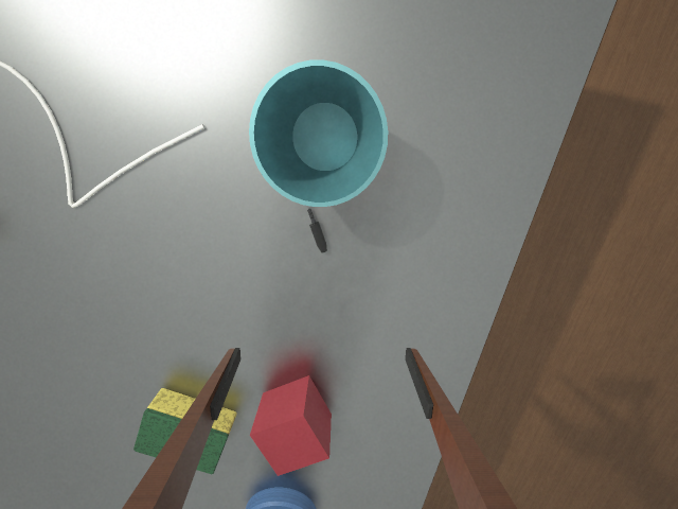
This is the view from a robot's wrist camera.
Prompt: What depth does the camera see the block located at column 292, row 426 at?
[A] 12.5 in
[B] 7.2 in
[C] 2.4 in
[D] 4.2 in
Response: A

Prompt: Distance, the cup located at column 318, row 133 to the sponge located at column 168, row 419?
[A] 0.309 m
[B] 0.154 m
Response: A

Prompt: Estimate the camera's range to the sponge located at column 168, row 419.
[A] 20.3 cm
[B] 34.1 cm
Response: B

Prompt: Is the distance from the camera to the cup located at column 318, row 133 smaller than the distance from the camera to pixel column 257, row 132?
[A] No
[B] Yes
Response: A

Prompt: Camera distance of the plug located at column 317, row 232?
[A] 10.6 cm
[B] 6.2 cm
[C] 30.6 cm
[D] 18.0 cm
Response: C

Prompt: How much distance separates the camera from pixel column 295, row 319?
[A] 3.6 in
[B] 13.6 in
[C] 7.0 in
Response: B

